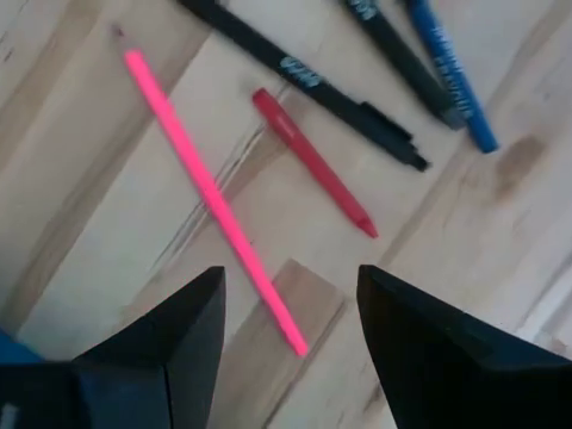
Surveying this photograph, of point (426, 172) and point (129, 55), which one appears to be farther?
point (426, 172)

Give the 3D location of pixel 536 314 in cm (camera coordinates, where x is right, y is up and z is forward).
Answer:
(12.8, -5.1, 20.7)

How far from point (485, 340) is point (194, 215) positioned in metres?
0.14

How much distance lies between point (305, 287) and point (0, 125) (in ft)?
0.51

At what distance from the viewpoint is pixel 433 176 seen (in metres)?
0.19

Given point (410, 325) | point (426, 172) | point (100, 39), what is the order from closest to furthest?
point (410, 325)
point (100, 39)
point (426, 172)

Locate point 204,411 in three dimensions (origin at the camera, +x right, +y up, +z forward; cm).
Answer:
(-1.8, -4.2, 8.1)

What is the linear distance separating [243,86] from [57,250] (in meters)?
0.11

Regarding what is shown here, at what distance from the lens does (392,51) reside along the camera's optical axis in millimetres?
176

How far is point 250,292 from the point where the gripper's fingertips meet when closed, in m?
0.08

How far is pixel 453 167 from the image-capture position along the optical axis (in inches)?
7.49

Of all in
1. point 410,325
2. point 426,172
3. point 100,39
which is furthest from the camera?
point 426,172

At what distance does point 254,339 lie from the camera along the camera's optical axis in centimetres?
18.9

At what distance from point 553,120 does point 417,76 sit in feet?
0.24

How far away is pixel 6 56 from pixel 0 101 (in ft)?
0.06

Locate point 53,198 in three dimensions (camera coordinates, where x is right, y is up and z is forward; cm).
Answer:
(-10.6, 0.7, 16.8)

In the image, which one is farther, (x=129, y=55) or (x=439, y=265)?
(x=439, y=265)

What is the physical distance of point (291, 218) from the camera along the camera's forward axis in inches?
7.22

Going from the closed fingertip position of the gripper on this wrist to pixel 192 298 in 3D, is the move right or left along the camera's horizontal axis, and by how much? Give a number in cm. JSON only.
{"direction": "left", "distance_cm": 2.3}

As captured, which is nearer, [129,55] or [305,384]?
[129,55]

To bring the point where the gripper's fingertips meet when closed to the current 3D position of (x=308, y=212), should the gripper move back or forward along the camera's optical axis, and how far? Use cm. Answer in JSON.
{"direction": "forward", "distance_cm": 7.4}

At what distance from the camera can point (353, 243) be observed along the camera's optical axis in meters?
0.19

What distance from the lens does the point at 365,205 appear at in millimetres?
187

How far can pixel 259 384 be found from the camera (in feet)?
0.63

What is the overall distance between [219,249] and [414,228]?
9.4 cm

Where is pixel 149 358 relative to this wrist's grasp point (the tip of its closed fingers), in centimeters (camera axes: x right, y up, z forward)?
(-2.4, -0.3, -5.2)

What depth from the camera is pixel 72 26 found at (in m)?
0.16
